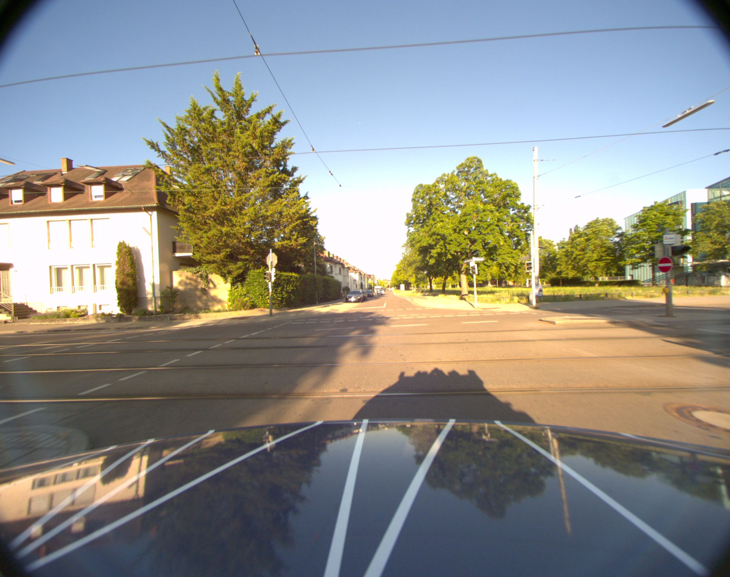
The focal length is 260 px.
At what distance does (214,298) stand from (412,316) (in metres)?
13.9

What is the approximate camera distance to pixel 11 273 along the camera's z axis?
17.9 metres

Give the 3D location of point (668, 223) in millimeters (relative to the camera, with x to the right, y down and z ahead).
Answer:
(34339, -7686, 29174)

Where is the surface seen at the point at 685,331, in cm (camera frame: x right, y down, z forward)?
(973, 122, 782)

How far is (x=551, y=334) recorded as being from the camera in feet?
26.5

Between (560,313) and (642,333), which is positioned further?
(560,313)

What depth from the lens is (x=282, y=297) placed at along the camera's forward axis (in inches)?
756

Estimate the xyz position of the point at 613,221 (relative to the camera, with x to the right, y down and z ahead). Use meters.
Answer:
(36.22, -10.29, 37.61)

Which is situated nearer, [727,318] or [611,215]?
[727,318]

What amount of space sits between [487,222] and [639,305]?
35.3ft

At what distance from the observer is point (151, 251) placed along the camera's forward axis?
17.4 metres

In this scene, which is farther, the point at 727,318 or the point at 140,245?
the point at 140,245

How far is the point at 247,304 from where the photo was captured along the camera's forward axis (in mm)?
17365

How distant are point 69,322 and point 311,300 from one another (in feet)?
52.7

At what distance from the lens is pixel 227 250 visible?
51.7 ft

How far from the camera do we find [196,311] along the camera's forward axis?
54.6ft

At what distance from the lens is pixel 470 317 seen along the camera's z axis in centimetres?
1332

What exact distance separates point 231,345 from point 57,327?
15.4m

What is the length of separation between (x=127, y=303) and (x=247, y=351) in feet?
50.9

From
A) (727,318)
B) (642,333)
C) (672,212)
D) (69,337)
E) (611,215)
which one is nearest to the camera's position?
(642,333)

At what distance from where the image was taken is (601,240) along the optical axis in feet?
122

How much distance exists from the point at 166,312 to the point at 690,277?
1989 inches

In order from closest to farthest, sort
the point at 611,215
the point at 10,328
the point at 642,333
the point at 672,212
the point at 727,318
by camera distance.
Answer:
1. the point at 642,333
2. the point at 727,318
3. the point at 10,328
4. the point at 672,212
5. the point at 611,215
